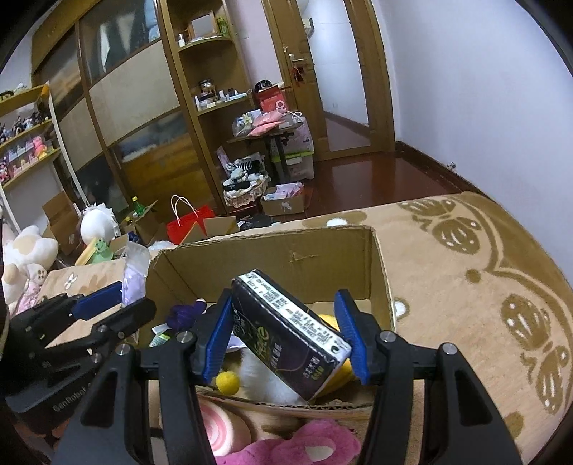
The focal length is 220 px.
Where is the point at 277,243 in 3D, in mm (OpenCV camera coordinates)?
(-8, 6, 208)

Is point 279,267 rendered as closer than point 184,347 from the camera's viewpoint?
No

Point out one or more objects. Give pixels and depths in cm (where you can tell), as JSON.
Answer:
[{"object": "pink plush", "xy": [304, 444]}, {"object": "dark tissue pack", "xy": [286, 328], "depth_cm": 8.4}]

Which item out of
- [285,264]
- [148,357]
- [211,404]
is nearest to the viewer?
[148,357]

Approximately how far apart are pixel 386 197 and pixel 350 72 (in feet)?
3.735

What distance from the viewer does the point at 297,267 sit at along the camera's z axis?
0.728ft

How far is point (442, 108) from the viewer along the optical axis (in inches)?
38.48

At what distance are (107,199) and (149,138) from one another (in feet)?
2.346

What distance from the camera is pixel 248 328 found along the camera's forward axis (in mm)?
103

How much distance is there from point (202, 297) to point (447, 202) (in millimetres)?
459

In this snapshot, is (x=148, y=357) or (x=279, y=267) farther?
(x=279, y=267)

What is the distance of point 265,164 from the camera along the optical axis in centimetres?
149.5

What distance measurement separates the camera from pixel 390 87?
1419mm

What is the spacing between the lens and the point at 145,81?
0.836m

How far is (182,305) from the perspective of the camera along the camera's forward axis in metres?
0.239

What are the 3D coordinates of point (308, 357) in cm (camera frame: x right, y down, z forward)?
(0.9, 4.8, 7.8)

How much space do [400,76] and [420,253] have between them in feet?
6.012

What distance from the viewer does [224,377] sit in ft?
0.366
